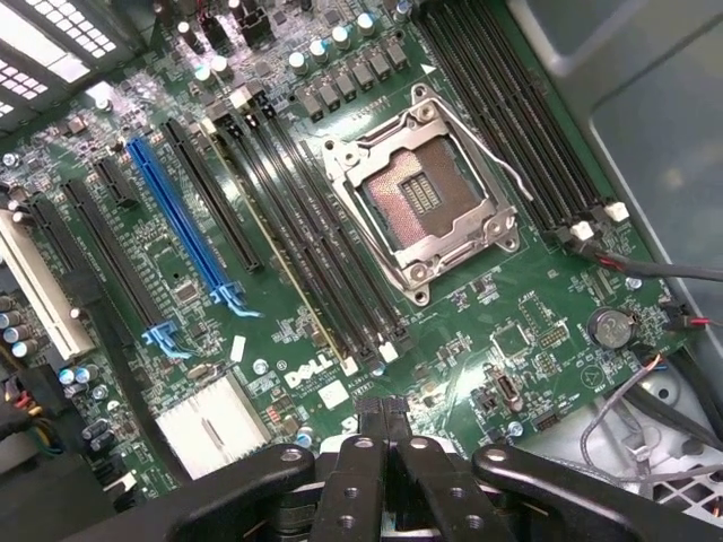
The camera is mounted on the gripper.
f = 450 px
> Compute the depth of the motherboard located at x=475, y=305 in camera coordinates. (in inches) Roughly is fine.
9 inches
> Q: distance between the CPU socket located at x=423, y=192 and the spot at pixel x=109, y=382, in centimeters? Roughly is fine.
20 centimeters
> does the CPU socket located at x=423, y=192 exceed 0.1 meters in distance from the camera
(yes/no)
Yes
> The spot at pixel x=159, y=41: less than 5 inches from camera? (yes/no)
No
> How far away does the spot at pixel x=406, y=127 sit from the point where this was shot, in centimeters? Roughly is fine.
23 centimeters
